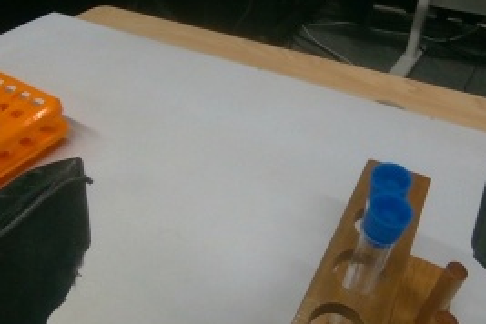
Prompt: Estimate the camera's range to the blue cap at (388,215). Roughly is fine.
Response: 6 inches

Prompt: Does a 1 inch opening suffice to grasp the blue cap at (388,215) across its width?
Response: yes

